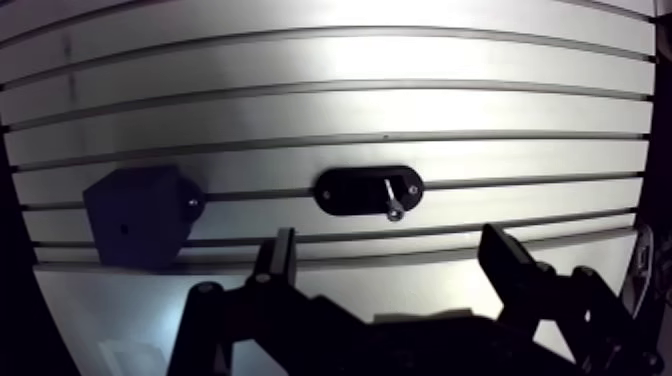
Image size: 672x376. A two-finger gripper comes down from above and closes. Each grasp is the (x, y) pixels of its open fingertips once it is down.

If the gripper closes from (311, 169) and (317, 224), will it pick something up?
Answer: No

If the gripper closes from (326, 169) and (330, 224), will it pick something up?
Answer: No

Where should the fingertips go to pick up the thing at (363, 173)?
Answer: [[385, 235], [393, 162]]

